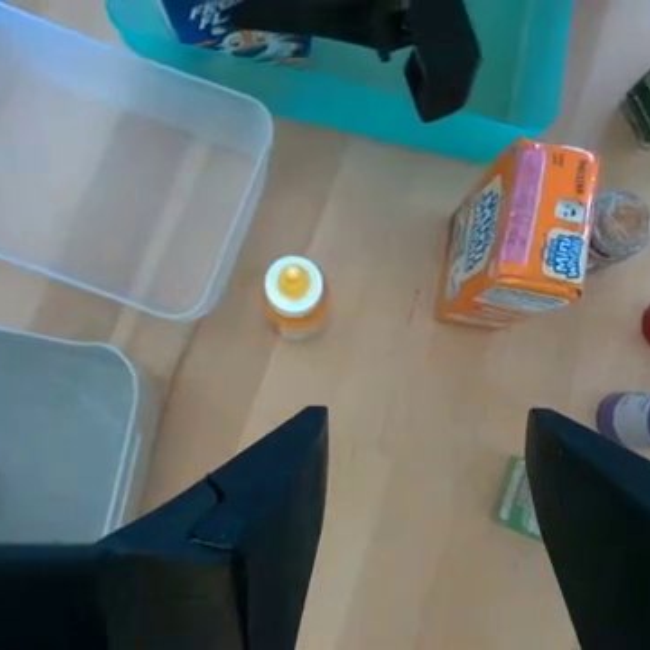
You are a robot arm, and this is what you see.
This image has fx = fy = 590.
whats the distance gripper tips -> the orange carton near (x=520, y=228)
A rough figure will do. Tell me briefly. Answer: My estimate: 170 mm.
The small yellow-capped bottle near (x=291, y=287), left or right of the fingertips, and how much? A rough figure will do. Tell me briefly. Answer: 47 mm to the left.
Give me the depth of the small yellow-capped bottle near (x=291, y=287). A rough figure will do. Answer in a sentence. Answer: I'd estimate 265 mm.
